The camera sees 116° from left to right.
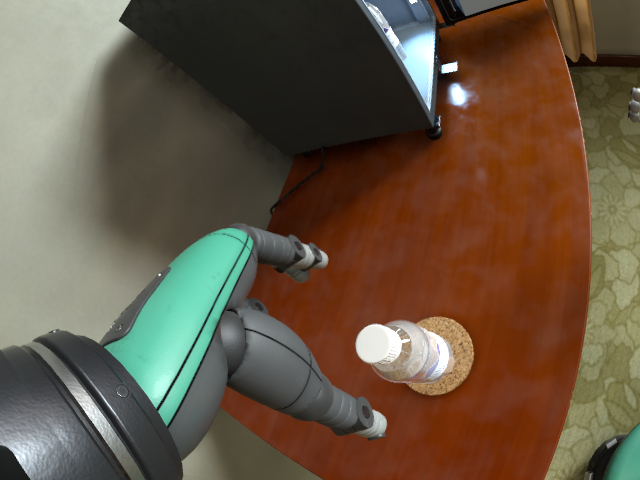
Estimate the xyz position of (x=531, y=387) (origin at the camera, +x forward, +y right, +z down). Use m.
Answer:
(0.270, 0.236, 0.165)

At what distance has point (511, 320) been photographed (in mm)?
318

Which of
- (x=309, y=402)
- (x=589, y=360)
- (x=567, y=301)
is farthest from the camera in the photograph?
(x=589, y=360)

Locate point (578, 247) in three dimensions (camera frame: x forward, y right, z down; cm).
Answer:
(29.4, 31.5, 0.9)

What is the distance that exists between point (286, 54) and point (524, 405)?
0.546 meters

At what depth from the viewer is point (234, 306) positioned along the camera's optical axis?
0.102 metres

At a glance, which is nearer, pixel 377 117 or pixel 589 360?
pixel 377 117

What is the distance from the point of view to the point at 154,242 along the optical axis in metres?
0.529

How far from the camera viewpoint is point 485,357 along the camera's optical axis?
31.9 cm

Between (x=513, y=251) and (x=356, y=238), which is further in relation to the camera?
(x=356, y=238)

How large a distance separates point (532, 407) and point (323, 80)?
1.688 feet

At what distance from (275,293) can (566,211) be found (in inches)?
19.28

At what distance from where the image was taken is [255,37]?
1.237 feet

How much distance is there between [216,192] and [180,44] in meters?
0.308

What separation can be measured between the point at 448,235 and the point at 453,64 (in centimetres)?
35.7

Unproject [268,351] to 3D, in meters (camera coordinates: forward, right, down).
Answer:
(0.094, -0.016, 0.035)

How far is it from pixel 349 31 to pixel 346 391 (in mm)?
481

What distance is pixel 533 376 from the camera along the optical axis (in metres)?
0.274

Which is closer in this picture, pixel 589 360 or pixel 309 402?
pixel 309 402

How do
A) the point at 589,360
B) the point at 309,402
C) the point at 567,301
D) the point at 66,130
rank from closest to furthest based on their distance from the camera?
the point at 309,402 → the point at 567,301 → the point at 66,130 → the point at 589,360

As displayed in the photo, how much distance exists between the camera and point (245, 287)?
114 millimetres

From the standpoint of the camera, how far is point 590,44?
2.752 feet

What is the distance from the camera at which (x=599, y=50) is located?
2.962 feet
